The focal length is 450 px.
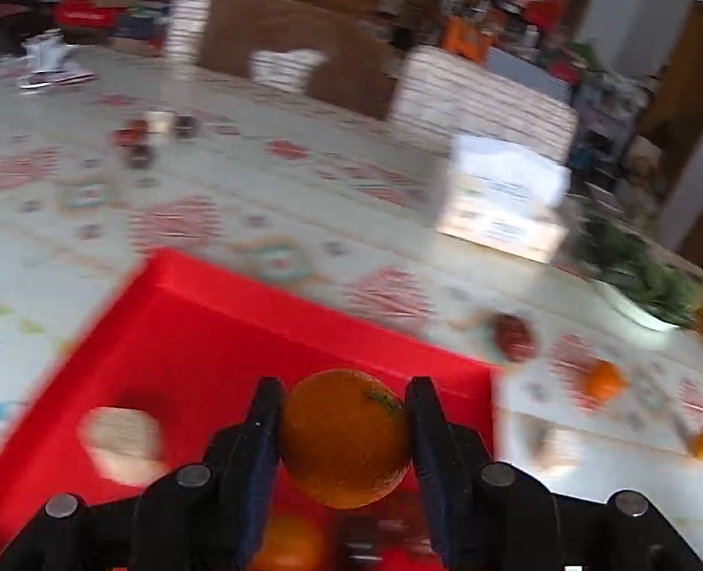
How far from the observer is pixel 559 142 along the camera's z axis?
91.8 centimetres

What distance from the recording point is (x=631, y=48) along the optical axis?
3562 millimetres

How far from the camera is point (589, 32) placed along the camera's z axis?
377.4 centimetres

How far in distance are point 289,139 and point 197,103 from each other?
0.15 m

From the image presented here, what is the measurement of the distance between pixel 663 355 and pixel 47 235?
2.072ft

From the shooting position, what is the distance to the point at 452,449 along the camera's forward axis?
8.8 centimetres

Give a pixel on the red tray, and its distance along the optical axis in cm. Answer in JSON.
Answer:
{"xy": [173, 336], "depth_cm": 26.2}

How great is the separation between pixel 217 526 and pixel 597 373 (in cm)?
34.7

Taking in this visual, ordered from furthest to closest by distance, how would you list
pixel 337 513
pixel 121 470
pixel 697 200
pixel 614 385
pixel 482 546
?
pixel 697 200
pixel 614 385
pixel 337 513
pixel 121 470
pixel 482 546

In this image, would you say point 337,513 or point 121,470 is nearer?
point 121,470

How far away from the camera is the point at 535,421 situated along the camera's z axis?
0.30 meters

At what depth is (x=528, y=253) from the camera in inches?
18.59

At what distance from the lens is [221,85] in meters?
0.64

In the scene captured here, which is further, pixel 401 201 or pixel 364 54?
pixel 364 54

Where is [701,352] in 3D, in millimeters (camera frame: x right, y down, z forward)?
(474, 95, 467)

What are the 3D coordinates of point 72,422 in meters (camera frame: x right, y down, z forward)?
(-0.146, 0.073, 0.195)

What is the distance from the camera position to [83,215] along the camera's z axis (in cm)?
32.1

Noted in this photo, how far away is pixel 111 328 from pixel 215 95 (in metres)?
0.48
